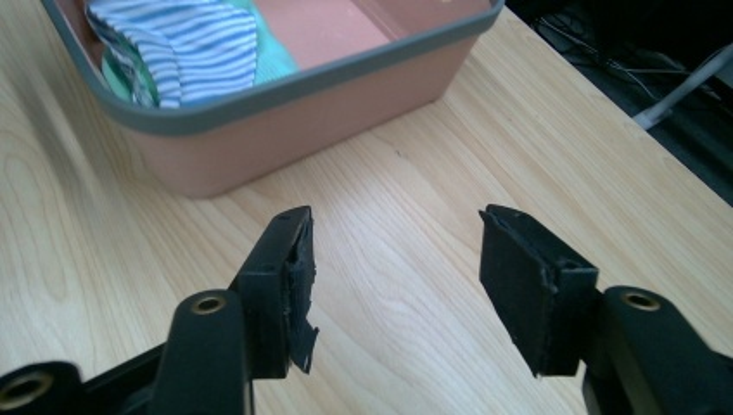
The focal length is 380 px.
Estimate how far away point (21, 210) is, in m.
0.219
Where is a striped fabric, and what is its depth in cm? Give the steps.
Location: (182, 42)
Edges: (111, 54), (256, 54)
Span in the image = 256 - 111 = 145 px
True span ≈ 9.6 cm
Distance = focal length * true span / span in the image = 380 * 9.6 / 145 = 25.2 cm
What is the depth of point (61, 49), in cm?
28.1
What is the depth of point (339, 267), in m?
0.240
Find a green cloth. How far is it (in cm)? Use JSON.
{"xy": [275, 63], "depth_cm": 27.4}
